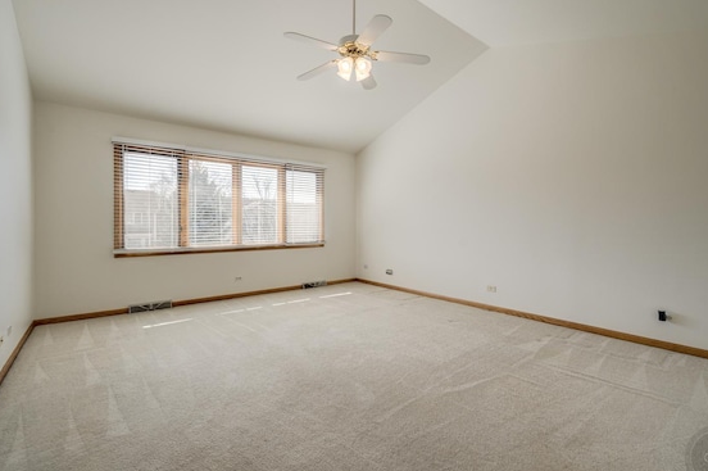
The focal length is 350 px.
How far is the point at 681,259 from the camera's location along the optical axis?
10.7 ft

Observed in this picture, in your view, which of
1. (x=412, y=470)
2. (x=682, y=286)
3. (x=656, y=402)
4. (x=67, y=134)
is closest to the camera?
(x=412, y=470)

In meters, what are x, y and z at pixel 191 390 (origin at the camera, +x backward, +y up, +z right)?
(-2.47, -1.09, -1.14)

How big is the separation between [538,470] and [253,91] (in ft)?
14.7

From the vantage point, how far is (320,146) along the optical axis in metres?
6.30

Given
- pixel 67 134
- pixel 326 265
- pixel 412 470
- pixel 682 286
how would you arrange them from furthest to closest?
1. pixel 326 265
2. pixel 67 134
3. pixel 682 286
4. pixel 412 470

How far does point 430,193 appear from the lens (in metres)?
5.45

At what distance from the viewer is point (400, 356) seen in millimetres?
3105

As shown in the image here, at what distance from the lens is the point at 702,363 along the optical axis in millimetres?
2989

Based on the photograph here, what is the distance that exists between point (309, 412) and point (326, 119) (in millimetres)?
4292

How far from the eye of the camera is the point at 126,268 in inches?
175

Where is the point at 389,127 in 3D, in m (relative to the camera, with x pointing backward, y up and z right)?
(-6.09, 1.91, 0.63)

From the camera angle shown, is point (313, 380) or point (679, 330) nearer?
point (313, 380)

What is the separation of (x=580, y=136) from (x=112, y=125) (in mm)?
5575

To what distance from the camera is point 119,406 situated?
2.26 m

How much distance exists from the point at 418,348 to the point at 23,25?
4513 millimetres

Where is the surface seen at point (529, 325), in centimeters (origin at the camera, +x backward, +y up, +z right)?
(-406, -104, 204)

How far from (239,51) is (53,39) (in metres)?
1.61

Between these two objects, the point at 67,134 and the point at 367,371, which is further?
the point at 67,134

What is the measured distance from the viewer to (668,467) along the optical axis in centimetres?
171

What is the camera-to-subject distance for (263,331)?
3.78 m

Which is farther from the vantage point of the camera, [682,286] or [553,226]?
[553,226]

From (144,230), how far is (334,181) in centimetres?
325
